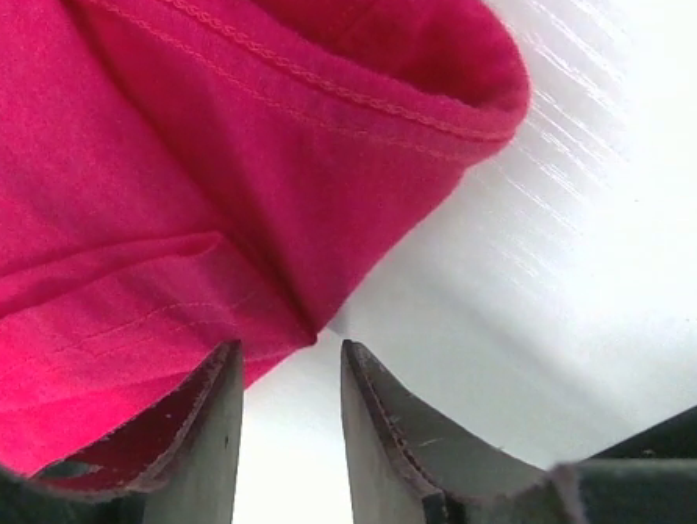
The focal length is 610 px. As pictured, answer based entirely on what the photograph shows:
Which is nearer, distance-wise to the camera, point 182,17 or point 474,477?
point 474,477

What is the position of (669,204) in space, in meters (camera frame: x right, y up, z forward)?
(0.060, 0.011, 0.119)

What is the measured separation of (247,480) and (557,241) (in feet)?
0.459

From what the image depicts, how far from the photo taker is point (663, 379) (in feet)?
0.454

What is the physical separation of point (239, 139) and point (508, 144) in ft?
0.187

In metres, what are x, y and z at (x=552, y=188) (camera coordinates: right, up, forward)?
(0.040, 0.014, 0.123)

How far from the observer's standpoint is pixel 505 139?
4.71 inches

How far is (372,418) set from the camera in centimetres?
9.3

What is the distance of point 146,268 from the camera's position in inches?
5.98

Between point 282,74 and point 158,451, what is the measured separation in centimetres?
7.7

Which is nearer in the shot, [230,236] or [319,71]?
[319,71]

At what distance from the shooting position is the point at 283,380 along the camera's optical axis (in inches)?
6.97

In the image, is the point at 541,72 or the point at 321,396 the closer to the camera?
the point at 541,72

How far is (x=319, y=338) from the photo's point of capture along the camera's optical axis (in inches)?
6.38

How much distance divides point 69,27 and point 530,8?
0.303ft

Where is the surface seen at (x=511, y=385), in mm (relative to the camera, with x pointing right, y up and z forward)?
(41, -31, 154)

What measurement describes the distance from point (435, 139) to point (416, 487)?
7.5 cm

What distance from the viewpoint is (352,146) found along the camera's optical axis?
12.7cm

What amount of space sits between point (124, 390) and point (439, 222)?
109 mm

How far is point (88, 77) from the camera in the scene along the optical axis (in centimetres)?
13.2

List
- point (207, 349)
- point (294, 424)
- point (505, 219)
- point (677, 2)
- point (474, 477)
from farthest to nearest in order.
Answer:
point (294, 424)
point (207, 349)
point (505, 219)
point (677, 2)
point (474, 477)

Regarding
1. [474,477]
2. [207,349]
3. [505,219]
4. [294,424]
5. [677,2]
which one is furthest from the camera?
[294,424]

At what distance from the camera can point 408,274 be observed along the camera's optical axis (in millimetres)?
143
